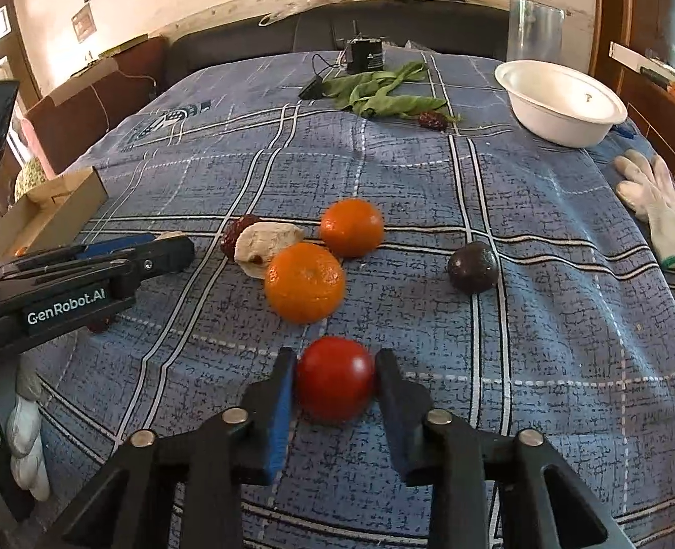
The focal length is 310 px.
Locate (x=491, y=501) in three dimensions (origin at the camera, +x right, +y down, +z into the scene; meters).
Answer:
(0.060, 0.087, 0.085)

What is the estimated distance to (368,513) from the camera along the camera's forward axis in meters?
0.09

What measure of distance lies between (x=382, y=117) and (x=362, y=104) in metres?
0.03

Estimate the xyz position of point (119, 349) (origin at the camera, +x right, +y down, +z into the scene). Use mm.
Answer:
(-122, 42, 139)

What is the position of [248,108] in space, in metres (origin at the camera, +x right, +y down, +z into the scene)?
(-0.106, -0.201, 0.327)

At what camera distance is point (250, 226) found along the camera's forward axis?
15.5 centimetres

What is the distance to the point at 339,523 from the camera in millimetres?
85

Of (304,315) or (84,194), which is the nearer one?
(304,315)

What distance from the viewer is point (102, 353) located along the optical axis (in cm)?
13.8

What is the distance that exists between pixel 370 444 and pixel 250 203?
0.546ft

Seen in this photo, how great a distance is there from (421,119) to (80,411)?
0.33m

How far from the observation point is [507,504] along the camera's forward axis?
52 mm

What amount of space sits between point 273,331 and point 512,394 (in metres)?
0.11

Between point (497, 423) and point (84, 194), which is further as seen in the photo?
point (84, 194)

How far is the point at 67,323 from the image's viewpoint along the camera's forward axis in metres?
0.07

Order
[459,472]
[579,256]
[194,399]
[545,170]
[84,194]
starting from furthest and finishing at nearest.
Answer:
1. [84,194]
2. [545,170]
3. [579,256]
4. [194,399]
5. [459,472]

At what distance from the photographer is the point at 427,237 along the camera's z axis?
0.17 m

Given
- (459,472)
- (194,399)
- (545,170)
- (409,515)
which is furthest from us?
(545,170)

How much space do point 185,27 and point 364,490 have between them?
80.66 inches

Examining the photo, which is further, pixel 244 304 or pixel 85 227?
pixel 85 227

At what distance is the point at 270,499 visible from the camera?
92 millimetres

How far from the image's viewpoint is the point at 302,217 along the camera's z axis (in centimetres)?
19.0

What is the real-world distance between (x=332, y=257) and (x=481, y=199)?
11.3cm
